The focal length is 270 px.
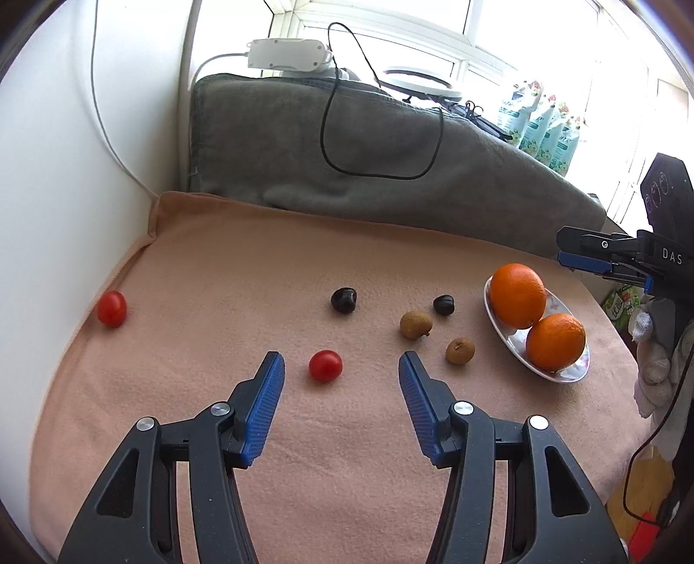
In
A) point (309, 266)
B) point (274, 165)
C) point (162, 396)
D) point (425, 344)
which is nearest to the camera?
point (162, 396)

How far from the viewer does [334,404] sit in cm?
17.9

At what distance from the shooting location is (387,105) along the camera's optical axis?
0.267m

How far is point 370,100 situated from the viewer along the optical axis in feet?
0.849

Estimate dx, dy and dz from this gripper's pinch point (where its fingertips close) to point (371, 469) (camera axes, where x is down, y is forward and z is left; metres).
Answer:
(0.083, 0.014, -0.020)

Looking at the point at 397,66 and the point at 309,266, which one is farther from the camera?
the point at 397,66

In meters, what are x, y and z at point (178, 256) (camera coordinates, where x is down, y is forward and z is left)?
(-0.036, 0.262, 0.186)

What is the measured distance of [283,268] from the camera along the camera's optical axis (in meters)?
0.283

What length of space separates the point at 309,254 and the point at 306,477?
237 millimetres

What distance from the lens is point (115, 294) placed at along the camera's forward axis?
0.584ft

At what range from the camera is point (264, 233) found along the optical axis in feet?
1.066

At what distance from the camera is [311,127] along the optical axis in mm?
288

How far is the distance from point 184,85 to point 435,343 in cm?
44.7

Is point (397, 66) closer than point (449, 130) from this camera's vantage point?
No

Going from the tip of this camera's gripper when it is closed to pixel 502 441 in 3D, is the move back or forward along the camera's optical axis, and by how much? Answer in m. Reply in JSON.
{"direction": "back", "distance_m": 0.070}

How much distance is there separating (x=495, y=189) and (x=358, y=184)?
0.212 metres

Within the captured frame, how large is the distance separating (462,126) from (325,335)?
1.086 ft

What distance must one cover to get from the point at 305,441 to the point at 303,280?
16.5 cm

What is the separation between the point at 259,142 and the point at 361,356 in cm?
29.0

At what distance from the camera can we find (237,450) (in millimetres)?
61

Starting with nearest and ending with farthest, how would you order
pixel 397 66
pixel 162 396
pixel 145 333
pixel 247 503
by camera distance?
pixel 247 503, pixel 162 396, pixel 145 333, pixel 397 66

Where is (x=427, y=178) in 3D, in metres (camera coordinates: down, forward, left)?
(-0.150, 0.328, -0.116)

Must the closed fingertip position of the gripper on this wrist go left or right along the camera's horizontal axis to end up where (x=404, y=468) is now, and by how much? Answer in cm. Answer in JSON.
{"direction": "right", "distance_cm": 4.2}

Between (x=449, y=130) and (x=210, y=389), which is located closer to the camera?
(x=210, y=389)

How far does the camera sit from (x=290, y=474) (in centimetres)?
13.4

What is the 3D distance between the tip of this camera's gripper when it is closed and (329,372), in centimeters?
6.3

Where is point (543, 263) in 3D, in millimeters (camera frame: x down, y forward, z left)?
(-52, 436, -416)
